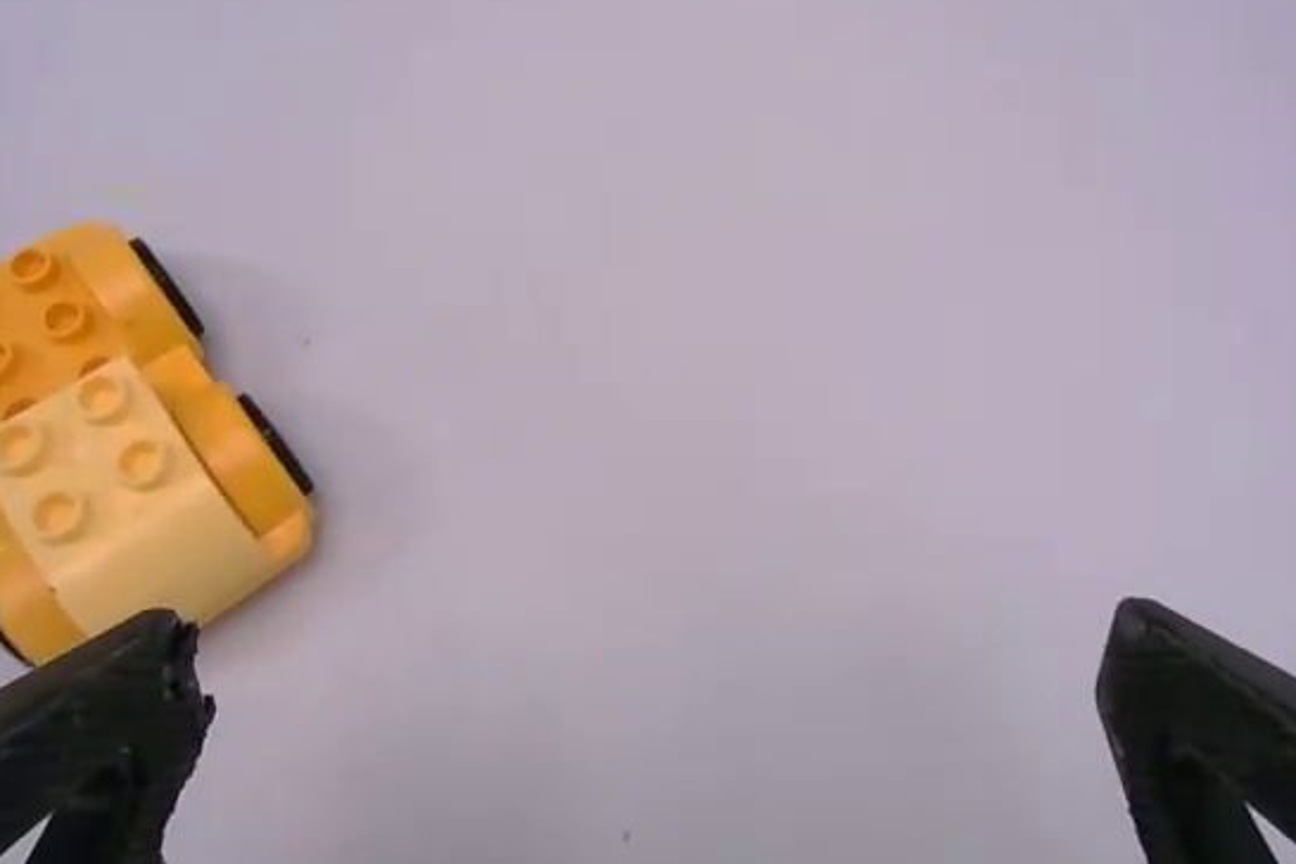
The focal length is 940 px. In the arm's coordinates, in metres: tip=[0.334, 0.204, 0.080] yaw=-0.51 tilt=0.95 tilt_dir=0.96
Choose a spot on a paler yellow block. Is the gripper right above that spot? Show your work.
Paler yellow block: at (131, 497)
Spot straight below the gripper: (572, 738)
Offset right in the image ≈ -0.086 m
Offset up in the image ≈ 0.038 m
Image right, in the arm's axes = (cos(yaw), sin(yaw)) = (cos(-0.51), sin(-0.51)) = (0.873, -0.488)
Image up, in the arm's axes = (-sin(yaw), cos(yaw)) = (0.488, 0.873)
Move = offset right × image right + offset up × image up = -0.086 × (0.873, -0.488) + 0.038 × (0.488, 0.873) = (-0.057, 0.075) m
Goal = tip + move = (0.334, 0.204) + (-0.057, 0.075) = (0.277, 0.279) m
Distance to move = √((-0.057)² + 0.075²) = 0.094 m
Lined up (within 0.02 m)? 0.094 ≥ 0.02, so no
